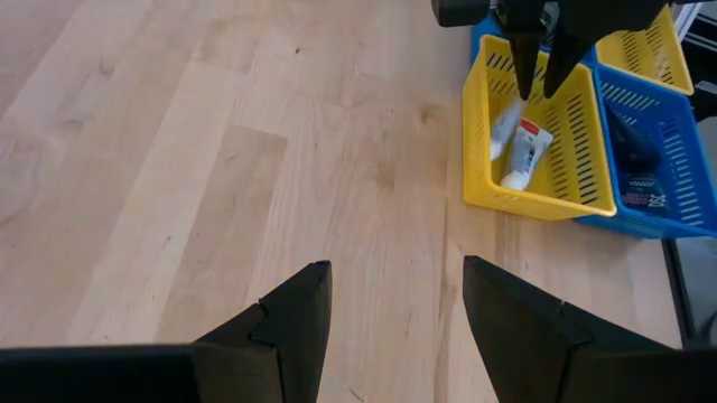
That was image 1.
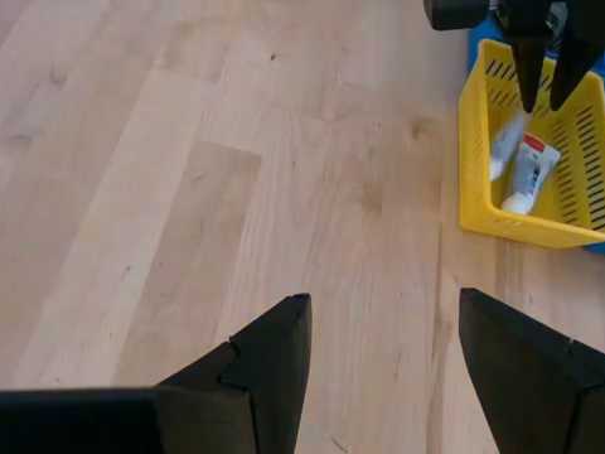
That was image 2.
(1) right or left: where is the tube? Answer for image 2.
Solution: right
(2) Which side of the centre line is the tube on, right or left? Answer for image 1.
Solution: right
